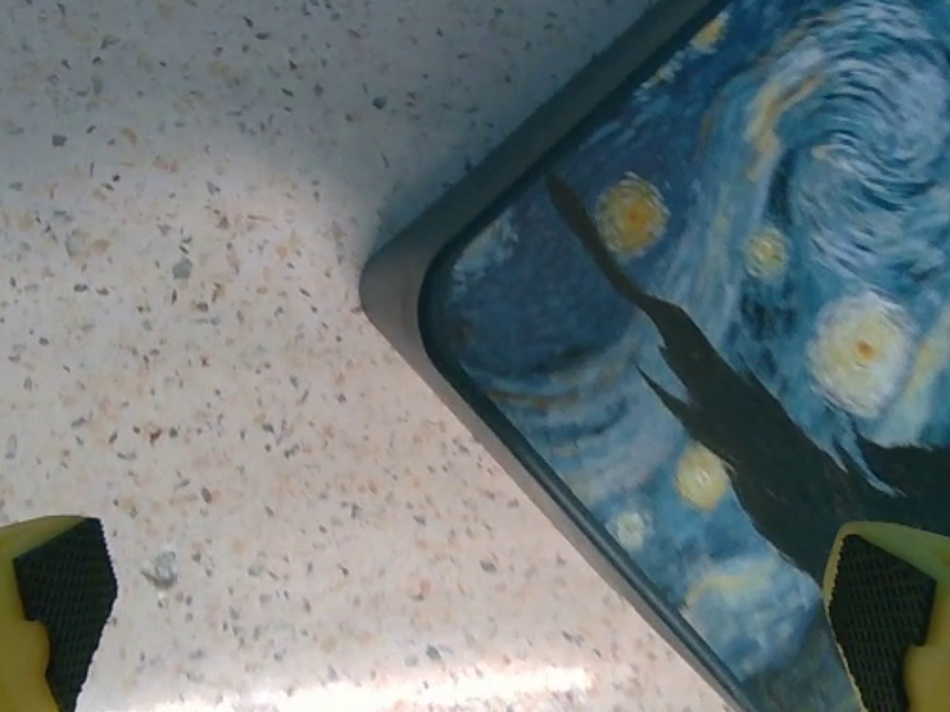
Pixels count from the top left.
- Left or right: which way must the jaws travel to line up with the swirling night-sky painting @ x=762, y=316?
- Right
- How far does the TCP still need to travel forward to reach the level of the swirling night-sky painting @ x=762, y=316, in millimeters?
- 46 mm
